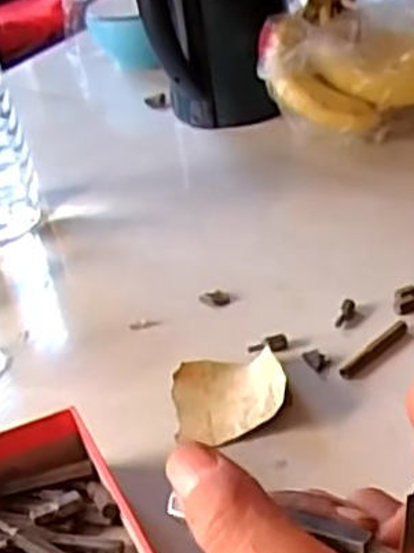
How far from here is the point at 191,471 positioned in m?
0.214

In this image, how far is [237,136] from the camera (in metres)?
0.914

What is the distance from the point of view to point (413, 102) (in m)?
0.820

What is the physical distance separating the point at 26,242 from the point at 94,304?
151mm

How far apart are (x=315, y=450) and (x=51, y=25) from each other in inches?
49.91

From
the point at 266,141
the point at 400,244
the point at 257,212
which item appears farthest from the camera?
the point at 266,141

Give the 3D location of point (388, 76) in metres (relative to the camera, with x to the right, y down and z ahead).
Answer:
(0.176, -0.191, 0.805)

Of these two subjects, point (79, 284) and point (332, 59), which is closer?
point (79, 284)

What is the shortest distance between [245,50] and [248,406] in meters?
0.496

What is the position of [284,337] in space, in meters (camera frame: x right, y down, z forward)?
(0.056, 0.045, 0.587)

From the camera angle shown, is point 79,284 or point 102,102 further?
point 102,102

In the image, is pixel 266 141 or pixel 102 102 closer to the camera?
pixel 266 141

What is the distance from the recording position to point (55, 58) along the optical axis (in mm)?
1194

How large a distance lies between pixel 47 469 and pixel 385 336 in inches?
9.91

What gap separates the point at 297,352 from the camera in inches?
22.86

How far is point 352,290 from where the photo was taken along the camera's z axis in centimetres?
63.4

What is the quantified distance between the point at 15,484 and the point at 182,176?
450 millimetres

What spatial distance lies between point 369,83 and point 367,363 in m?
0.357

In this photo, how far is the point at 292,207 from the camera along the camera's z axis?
77.3 cm

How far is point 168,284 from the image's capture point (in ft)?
2.227

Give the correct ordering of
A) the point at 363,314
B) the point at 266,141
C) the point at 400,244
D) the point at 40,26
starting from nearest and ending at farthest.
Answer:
the point at 363,314 < the point at 400,244 < the point at 266,141 < the point at 40,26

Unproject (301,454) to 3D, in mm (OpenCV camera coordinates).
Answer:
(59, 111, 496)

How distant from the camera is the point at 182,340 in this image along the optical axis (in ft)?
2.015
